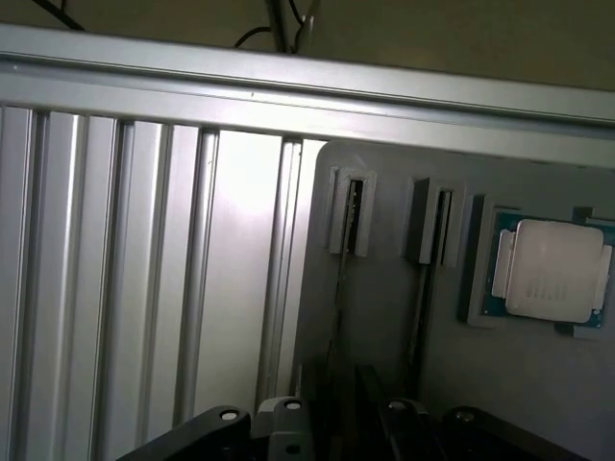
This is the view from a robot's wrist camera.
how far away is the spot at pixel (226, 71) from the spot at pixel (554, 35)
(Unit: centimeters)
About 118.3 centimeters

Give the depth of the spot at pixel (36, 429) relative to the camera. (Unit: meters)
About 0.187 meters

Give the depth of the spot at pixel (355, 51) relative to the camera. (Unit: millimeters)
About 996 millimeters

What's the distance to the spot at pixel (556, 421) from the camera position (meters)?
About 0.176 meters

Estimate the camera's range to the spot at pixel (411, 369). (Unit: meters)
About 0.173 meters

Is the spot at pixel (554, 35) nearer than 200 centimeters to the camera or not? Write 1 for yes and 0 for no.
1

